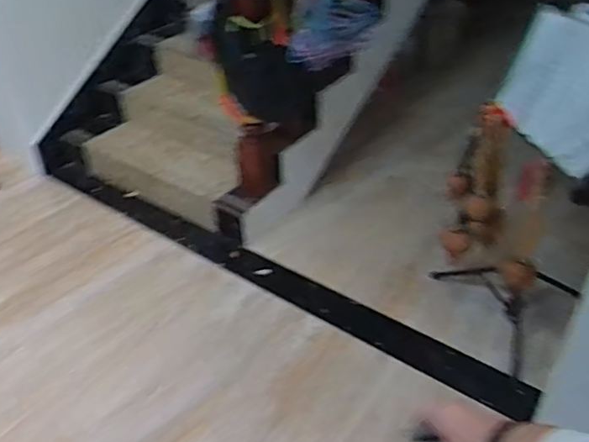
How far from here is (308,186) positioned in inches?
88.14

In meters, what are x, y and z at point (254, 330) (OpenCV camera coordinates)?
(-0.134, 0.363, 1.957)

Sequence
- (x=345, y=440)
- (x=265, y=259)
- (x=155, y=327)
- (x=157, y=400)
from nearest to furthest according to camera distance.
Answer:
(x=345, y=440) < (x=157, y=400) < (x=155, y=327) < (x=265, y=259)

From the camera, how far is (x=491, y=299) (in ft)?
6.233

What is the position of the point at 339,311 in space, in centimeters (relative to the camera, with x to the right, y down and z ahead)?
(15.5, 31.0, 202.4)

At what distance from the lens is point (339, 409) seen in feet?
5.551

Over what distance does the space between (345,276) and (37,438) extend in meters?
1.109

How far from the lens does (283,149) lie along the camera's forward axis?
2248 millimetres

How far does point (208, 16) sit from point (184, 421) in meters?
1.373

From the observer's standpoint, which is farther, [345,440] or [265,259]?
[265,259]

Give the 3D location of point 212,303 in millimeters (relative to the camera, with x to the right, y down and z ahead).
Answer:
(-288, 289, 2065)

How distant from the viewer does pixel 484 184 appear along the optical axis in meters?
1.684

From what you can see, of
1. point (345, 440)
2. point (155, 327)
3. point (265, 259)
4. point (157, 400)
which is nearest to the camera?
point (345, 440)

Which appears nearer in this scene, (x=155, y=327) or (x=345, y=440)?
(x=345, y=440)

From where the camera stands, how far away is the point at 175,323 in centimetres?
201.6

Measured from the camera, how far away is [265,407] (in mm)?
1732

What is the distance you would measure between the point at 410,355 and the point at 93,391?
994mm

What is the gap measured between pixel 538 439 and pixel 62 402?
163.8cm

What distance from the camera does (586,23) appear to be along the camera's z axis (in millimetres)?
1297

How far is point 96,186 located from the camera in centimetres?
282.4

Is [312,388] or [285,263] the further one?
[285,263]

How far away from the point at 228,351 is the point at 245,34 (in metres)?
1.050

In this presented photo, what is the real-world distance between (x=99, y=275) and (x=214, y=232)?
47.6 centimetres
